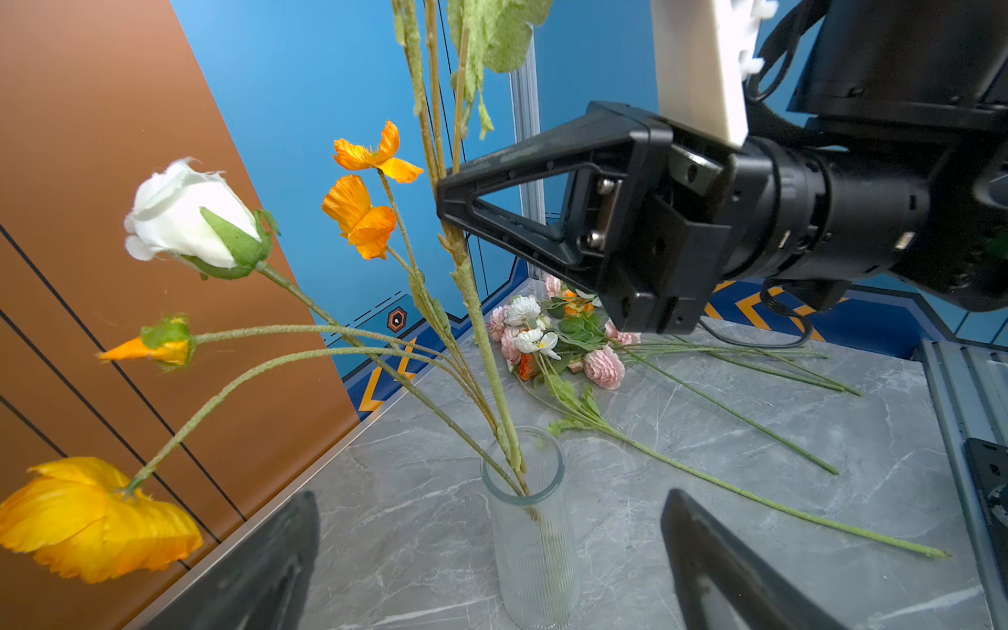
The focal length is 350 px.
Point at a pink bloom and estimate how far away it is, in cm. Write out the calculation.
Location: (604, 366)
Endpoints: (592, 351), (617, 388)
Size in pixels = sqrt((617 - 592)^2 + (388 - 351)^2) = 45 px
True size: about 7.0 cm
Depth = focal length * true size / size in pixels = 350 * 7.0 / 45 = 54.4 cm
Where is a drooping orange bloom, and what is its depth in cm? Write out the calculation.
Location: (365, 221)
Endpoints: (344, 236), (375, 206)
Size in pixels = sqrt((375 - 344)^2 + (236 - 206)^2) = 43 px
True size: about 3.1 cm
Depth = focal length * true size / size in pixels = 350 * 3.1 / 43 = 25.2 cm
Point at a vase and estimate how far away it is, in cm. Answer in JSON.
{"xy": [533, 532], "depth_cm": 27.5}
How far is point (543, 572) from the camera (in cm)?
30.3
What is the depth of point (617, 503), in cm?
44.2
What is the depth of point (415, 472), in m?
0.521
